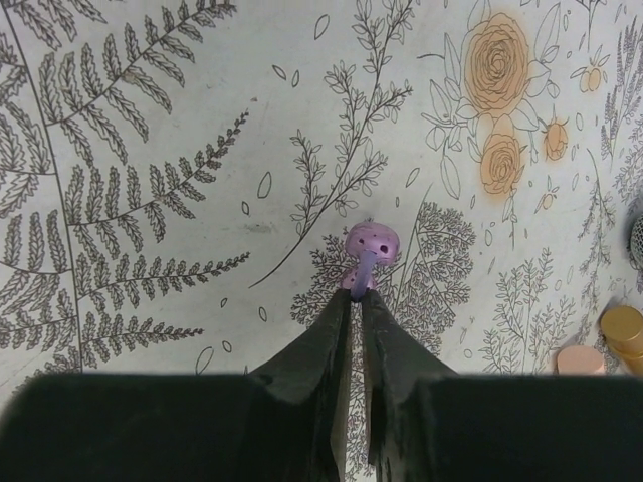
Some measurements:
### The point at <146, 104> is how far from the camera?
Approximately 117 mm.

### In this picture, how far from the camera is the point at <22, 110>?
Approximately 106 mm.

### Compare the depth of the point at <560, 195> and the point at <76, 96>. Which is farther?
The point at <560, 195>.

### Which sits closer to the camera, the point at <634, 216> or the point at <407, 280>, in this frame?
The point at <407, 280>.

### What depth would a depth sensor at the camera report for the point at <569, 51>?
Approximately 190 mm.

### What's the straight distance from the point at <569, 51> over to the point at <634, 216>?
Approximately 132 mm.

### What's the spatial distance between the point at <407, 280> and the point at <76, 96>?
Approximately 127 mm.

